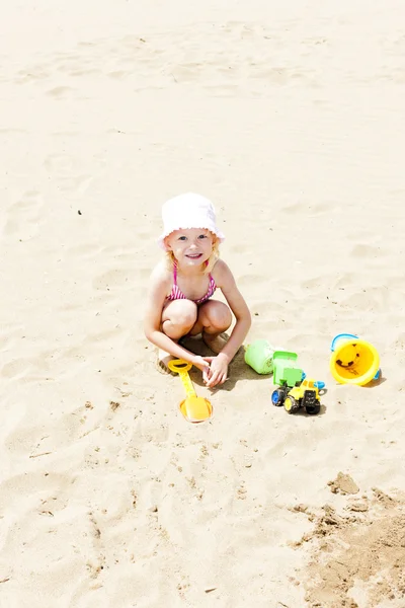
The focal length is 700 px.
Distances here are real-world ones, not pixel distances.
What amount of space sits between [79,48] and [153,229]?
6.05 meters

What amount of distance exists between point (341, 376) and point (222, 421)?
71 cm

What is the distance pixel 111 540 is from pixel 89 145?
4771mm

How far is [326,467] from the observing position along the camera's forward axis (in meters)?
3.00

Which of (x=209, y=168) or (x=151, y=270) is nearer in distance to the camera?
(x=151, y=270)

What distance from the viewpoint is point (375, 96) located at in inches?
322

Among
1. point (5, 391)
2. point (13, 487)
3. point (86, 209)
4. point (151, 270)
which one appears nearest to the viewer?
point (13, 487)

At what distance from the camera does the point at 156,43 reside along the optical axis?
1012 cm

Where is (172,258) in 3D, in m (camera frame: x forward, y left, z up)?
(3.64, 0.15, 0.23)

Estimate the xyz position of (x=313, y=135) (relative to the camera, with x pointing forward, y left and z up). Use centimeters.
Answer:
(712, -112, 171)

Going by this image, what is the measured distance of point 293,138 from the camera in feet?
23.1

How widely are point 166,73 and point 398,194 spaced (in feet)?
13.8

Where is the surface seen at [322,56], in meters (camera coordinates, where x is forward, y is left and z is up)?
(9.53, -1.63, 3.35)

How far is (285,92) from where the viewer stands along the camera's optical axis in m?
8.34

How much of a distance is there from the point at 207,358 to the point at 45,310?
113cm

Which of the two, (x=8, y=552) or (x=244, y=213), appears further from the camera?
(x=244, y=213)

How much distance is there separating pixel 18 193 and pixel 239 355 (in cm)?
276

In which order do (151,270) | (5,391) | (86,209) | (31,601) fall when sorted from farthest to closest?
(86,209) > (151,270) > (5,391) > (31,601)

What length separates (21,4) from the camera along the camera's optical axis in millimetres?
13172

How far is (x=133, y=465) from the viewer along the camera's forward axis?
299cm

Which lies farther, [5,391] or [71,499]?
[5,391]

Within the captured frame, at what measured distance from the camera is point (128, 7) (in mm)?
12578

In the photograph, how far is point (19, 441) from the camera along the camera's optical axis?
122 inches
